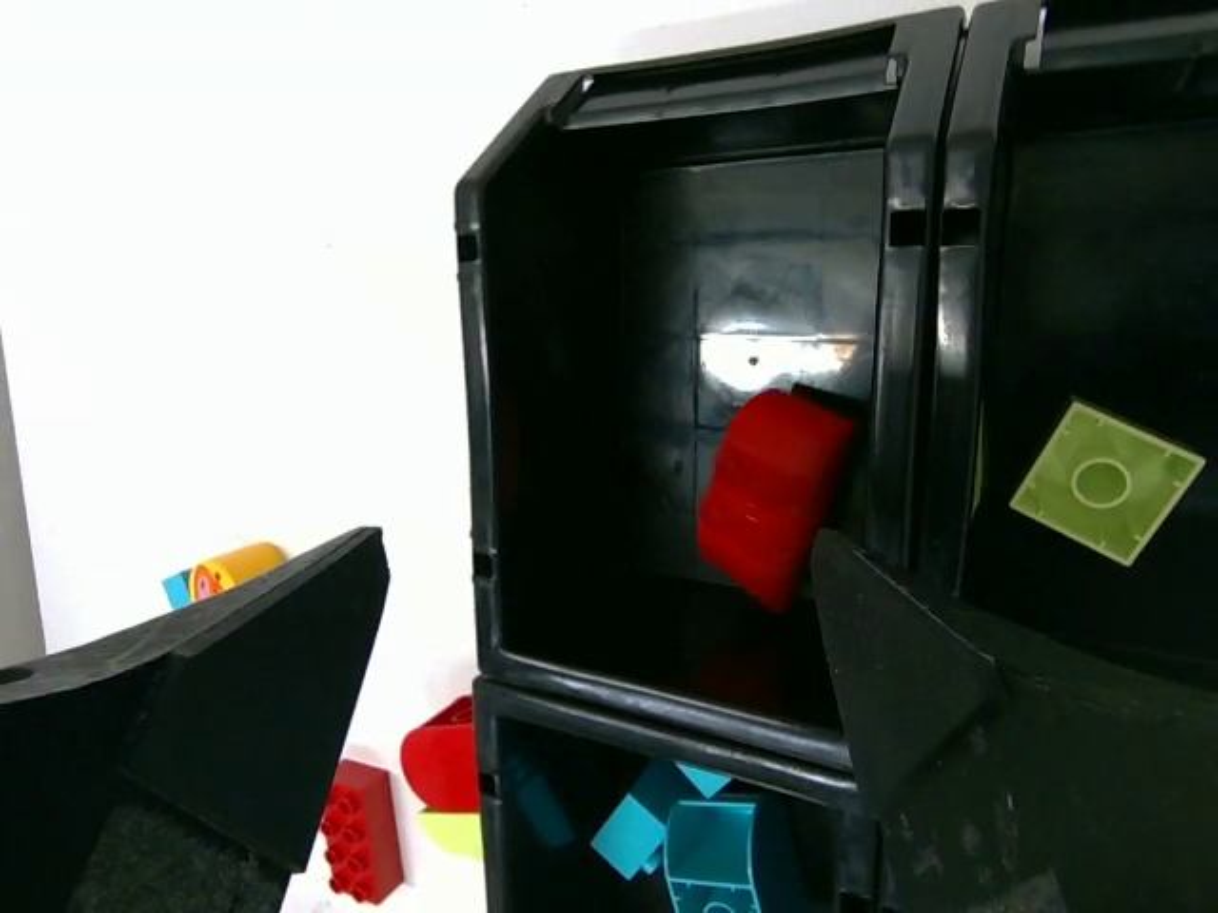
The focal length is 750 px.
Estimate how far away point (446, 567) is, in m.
0.327
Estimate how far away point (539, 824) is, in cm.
24.8
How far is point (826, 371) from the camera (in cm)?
23.5
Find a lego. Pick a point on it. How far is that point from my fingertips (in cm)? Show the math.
Where the fingertips would meet: at (596, 547), depth: about 14.9 cm
Lego: at (785, 447), depth: about 21.9 cm
Forward = object depth - fingertip depth = 21.9 - 14.9 = 7.0 cm
Right of the fingertips: about 5.3 cm
Down from the fingertips: about -2.0 cm
Distance = sqrt(forward^2 + right^2 + down^2) = sqrt(7.0^2 + 5.3^2 + (-2.0)^2) = 9.0 cm
